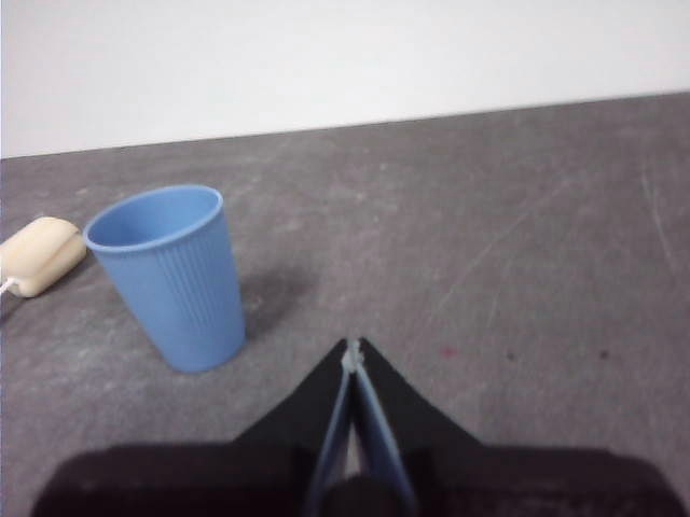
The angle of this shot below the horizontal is 31 deg.
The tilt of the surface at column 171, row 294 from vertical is 7 deg.
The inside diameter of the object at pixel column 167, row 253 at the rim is 3 inches.
